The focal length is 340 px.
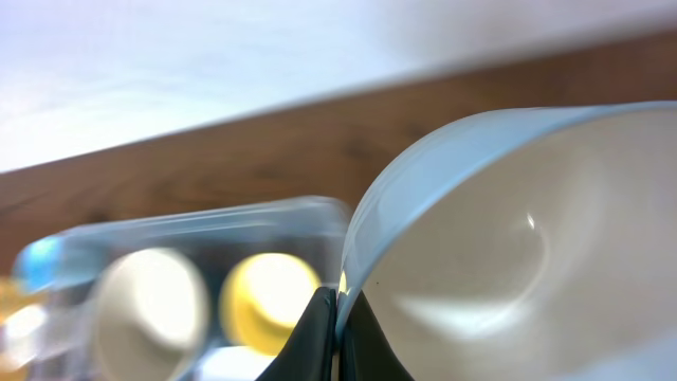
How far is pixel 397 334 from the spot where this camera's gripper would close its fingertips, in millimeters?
59

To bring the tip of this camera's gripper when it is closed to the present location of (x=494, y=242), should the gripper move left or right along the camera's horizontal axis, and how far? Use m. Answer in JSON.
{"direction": "right", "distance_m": 0.068}

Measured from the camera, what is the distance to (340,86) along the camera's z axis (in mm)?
550

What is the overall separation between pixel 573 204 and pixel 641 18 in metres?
0.48

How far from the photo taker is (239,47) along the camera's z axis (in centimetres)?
55.6

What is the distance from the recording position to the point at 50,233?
25.83 inches

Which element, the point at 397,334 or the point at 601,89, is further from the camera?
the point at 601,89

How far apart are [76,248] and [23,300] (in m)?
0.16

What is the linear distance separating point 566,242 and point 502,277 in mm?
29

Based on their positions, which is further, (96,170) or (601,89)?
(96,170)

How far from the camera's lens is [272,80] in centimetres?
56.0

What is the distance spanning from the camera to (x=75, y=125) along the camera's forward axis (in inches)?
25.60

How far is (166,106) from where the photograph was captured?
61.1 centimetres

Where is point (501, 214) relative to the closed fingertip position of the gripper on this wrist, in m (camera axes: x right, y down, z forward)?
(0.069, -0.024, 0.046)

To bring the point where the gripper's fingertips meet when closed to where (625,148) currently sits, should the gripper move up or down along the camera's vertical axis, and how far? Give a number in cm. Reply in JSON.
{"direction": "up", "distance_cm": 4.9}

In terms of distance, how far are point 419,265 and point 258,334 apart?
0.35 m

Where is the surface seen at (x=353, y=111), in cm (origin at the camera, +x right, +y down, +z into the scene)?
(2.9, -12.0, 53.2)

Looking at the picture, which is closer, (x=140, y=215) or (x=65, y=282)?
(x=65, y=282)

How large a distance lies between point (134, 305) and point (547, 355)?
496 millimetres

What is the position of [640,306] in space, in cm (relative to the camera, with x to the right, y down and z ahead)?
(11.9, 4.6, 13.2)

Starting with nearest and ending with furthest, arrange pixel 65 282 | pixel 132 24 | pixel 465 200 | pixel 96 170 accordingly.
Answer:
pixel 465 200 → pixel 65 282 → pixel 132 24 → pixel 96 170

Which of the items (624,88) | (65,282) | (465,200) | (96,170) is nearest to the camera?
(465,200)

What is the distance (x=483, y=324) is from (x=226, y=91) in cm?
54.7

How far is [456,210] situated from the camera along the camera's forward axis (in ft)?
0.46

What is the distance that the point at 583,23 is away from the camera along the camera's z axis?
0.46 metres

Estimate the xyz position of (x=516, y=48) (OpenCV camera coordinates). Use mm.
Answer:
(255, -198, 478)

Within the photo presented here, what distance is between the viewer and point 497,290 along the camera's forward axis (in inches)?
5.89
